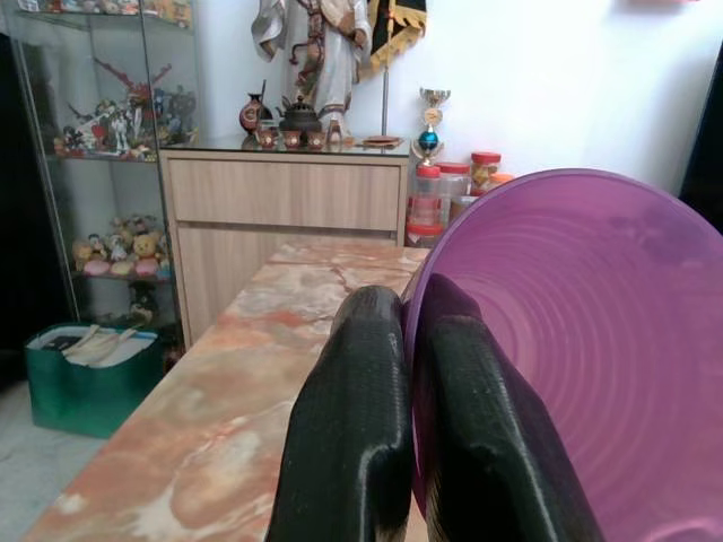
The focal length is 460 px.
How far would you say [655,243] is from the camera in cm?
10.6

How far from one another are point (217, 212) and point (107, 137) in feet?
1.971

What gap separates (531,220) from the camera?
12.0cm

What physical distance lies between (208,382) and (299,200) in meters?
0.652

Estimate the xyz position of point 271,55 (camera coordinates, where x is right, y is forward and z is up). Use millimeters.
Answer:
(-274, 1309, 621)

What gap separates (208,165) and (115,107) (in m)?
0.611

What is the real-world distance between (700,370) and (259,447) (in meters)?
0.345

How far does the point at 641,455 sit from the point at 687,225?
2.40 inches

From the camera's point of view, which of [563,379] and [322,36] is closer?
[563,379]

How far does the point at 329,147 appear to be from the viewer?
1.092 metres

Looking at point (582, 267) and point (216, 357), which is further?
point (216, 357)

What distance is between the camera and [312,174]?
103.4 centimetres

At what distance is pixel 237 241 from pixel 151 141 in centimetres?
53.2

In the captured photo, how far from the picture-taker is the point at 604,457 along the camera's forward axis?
122 mm

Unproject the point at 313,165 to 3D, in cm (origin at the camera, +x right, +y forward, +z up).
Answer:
(-11.9, 102.7, 23.6)

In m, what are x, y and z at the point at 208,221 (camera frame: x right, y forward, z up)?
(-0.384, 1.103, 0.117)

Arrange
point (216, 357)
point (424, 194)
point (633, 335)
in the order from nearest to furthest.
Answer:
point (633, 335), point (216, 357), point (424, 194)

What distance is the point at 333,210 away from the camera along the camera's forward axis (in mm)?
1058

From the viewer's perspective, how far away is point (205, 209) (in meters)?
1.093

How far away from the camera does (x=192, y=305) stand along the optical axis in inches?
46.79

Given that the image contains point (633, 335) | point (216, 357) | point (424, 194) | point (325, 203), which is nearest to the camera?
point (633, 335)

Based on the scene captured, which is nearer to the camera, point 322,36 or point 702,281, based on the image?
point 702,281

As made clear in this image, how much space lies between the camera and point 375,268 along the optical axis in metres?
0.822
